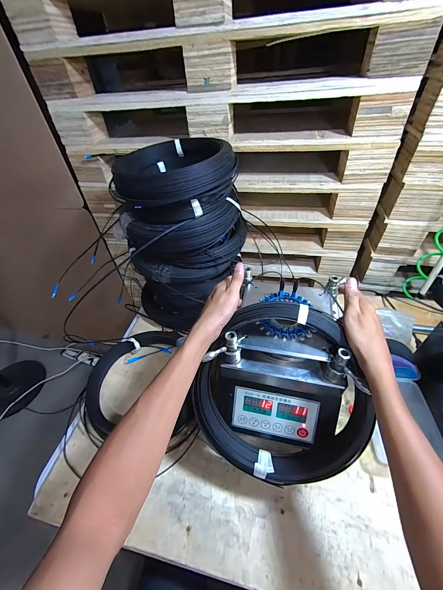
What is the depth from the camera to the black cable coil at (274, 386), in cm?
42.9
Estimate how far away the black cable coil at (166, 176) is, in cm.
64.1
